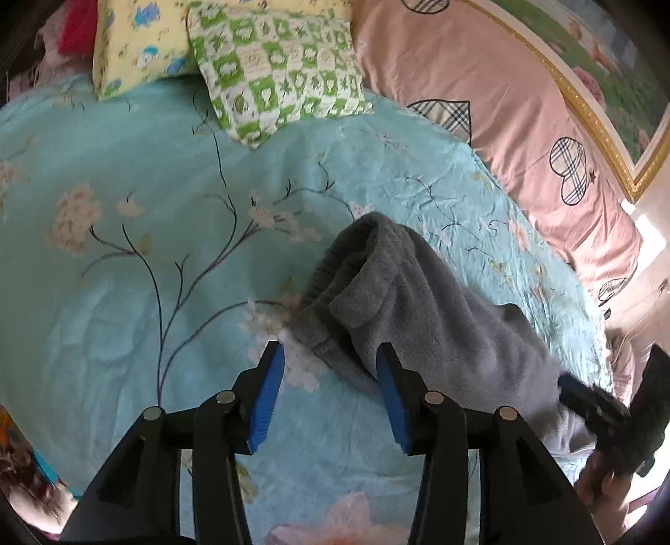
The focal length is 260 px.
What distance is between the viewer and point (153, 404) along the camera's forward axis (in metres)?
0.114

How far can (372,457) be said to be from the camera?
0.151 metres

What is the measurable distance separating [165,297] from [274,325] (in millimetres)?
80

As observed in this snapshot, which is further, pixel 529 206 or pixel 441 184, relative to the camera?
pixel 529 206

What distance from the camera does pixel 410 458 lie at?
0.160 metres

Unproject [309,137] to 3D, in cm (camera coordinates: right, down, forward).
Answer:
(-3.0, -20.7, 33.0)

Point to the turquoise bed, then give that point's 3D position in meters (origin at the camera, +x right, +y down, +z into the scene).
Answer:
(126, 273), at (-0.143, -0.006, 0.140)

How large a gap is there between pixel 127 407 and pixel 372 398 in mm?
170

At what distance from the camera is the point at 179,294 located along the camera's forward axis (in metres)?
0.156

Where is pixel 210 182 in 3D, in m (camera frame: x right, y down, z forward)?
(-0.115, -0.095, 0.215)

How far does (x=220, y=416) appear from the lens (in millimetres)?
65

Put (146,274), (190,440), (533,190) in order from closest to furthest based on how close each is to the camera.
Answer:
(190,440), (146,274), (533,190)

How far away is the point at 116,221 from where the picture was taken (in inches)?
5.82

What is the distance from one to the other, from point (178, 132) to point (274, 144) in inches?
4.90

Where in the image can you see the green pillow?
[277,71]

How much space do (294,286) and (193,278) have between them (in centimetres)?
7.8

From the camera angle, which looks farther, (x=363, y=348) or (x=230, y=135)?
(x=230, y=135)

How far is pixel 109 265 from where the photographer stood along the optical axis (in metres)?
0.134

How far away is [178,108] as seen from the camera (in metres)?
0.242
